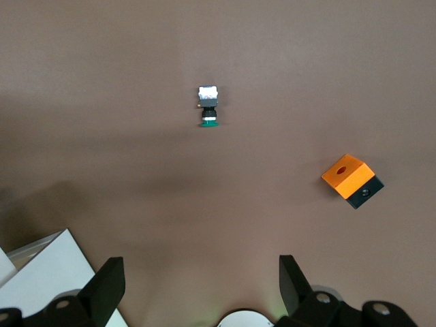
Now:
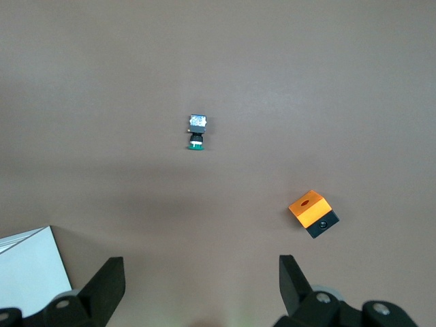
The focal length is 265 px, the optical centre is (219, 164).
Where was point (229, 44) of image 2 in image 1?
out of view
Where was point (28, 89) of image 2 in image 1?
[12, 84]
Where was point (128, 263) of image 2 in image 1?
[155, 255]
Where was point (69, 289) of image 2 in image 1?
hidden
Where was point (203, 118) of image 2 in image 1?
[213, 88]
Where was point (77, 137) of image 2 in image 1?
[76, 130]
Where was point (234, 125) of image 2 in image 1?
[250, 92]
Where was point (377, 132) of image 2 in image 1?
[423, 75]
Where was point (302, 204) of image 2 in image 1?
[338, 172]
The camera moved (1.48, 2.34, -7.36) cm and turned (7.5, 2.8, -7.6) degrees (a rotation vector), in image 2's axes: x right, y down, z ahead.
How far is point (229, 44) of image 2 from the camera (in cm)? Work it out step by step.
Same point in image 1: out of view, so can't triangulate
Estimated depth ≈ 58.7 cm
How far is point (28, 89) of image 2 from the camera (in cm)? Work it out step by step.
Same point in image 1: (12, 84)
Lens distortion: small
Corrected for the turn = (12, 84) rotated by (-7.5, -2.8, 7.6) degrees = (9, 91)
Disparity in x = 9 - 28 = -19 px
Pixels from centre = 9 - 219 = -210 px
Depth = (focal length · move right - pixels from centre · move ahead) / disparity = (265 · 1.48 - (-210) · (-7.36)) / (-19) = (392.2 - 1545.6) / (-19) = -1153.4 / (-19) = 60.7 cm
